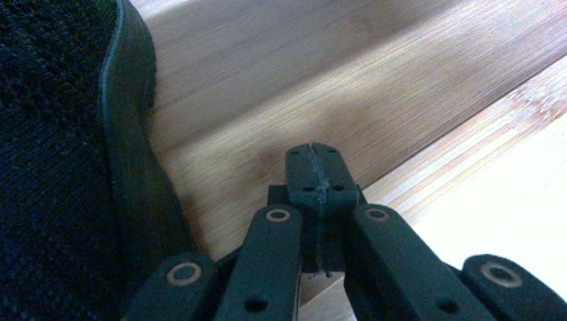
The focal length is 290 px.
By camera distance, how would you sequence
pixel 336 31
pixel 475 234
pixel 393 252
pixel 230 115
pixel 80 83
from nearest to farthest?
1. pixel 393 252
2. pixel 80 83
3. pixel 475 234
4. pixel 230 115
5. pixel 336 31

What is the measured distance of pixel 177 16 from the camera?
17.4 cm

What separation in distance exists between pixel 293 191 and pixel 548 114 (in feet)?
0.427

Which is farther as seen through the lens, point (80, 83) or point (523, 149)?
point (523, 149)

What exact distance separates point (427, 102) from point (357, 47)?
0.046 meters

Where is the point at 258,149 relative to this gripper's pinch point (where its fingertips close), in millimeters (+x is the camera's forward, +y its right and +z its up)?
(14, -20, 13)

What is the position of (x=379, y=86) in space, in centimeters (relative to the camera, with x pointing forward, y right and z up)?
(14.0, 4.6, 3.6)

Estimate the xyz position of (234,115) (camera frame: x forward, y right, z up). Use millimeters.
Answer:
(137, -23, 21)

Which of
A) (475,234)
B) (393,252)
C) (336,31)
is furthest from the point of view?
(336,31)

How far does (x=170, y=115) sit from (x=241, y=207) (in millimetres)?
60

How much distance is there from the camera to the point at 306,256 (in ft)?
0.267

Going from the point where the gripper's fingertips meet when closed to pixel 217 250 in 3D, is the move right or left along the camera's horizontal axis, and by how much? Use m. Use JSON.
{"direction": "left", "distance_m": 0.032}

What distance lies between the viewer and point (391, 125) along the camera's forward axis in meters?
0.129

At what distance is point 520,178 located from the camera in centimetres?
11.6

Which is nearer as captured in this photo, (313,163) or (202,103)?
(313,163)

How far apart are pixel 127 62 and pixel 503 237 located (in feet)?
0.518

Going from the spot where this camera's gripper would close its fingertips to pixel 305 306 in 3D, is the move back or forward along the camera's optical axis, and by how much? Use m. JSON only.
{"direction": "back", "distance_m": 0.029}

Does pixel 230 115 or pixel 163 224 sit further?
pixel 230 115

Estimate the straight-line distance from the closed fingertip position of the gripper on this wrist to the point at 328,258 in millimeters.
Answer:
38

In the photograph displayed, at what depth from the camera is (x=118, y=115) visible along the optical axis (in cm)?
9.4

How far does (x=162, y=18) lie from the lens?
0.174m

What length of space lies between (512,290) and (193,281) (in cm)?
5.8

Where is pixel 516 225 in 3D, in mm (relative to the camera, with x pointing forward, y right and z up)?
(108, 87, -24)

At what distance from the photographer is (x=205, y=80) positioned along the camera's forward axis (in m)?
0.148

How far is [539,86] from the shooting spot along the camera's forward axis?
0.446 feet

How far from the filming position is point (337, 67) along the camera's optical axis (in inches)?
5.77
